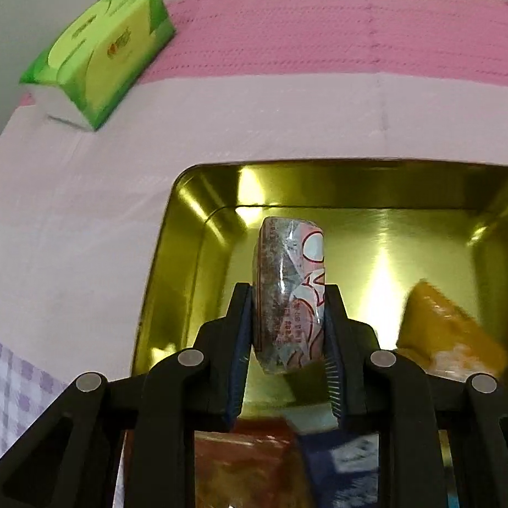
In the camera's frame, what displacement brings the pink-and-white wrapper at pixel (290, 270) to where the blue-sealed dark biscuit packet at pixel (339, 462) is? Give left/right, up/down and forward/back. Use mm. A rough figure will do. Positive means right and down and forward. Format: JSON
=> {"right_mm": 22, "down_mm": 90, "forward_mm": 7}
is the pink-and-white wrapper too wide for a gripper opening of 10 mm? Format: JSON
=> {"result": true}
